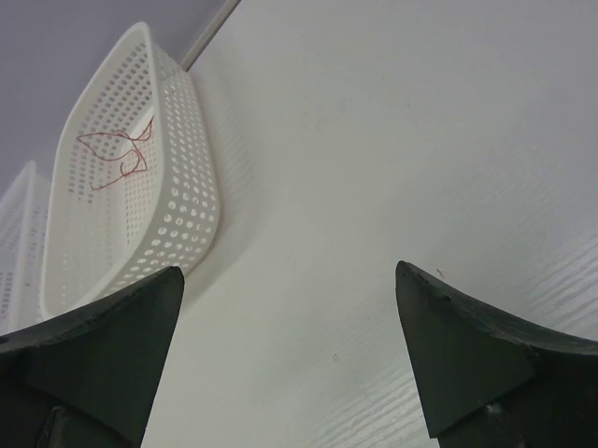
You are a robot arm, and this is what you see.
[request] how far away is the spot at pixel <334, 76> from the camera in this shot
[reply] 33.4 cm.
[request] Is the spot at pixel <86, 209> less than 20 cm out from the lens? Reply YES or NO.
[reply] NO.
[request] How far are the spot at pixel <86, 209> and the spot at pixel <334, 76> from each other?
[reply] 38.4 cm.
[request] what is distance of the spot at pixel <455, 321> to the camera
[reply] 9.2 cm.
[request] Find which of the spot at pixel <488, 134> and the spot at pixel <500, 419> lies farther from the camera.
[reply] The spot at pixel <488, 134>.
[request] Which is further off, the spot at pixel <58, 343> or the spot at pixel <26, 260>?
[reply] The spot at pixel <26, 260>.
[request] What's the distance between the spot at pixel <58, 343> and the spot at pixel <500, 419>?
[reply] 9.0 cm.
